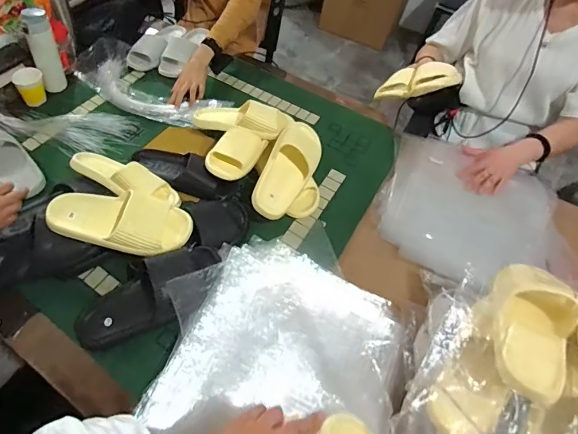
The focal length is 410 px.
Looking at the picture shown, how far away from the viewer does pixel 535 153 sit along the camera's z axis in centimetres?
104.2

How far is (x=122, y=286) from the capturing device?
73.4 centimetres

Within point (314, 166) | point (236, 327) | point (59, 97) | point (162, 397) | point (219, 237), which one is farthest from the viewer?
point (59, 97)

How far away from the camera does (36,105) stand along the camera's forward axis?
0.989 m

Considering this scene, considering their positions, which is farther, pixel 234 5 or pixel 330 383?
pixel 234 5

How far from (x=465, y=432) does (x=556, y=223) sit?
0.604 m

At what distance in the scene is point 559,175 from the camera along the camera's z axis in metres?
1.899

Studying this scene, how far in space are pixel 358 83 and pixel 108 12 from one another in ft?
4.560

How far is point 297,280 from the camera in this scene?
81.0 cm

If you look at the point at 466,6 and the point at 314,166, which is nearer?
the point at 314,166

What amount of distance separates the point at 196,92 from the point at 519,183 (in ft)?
2.674

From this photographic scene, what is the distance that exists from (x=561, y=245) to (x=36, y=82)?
4.183ft

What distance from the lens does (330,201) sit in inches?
37.18

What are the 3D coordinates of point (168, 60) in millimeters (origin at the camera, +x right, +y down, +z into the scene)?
(-349, -449, 1102)

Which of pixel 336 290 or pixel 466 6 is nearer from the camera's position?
pixel 336 290

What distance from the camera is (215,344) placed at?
0.711 m

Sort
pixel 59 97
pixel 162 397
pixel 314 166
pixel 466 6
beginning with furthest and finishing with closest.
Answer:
pixel 466 6 → pixel 59 97 → pixel 314 166 → pixel 162 397

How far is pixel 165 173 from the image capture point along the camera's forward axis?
91.3cm

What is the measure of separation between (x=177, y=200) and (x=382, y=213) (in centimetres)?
45.2

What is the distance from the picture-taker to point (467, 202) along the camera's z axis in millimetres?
1031

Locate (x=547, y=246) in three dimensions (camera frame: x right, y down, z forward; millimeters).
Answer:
(537, 54, 957)

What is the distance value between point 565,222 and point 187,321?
85.9cm

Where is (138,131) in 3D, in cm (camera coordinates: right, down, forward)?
(-38.1, -21.7, 98.3)
